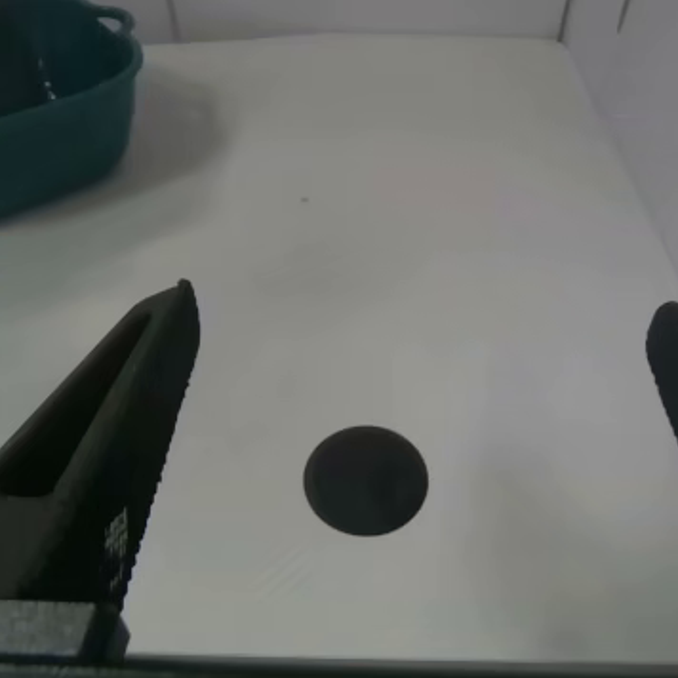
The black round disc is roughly 5.7 cm across.
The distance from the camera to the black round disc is 28.8 cm.
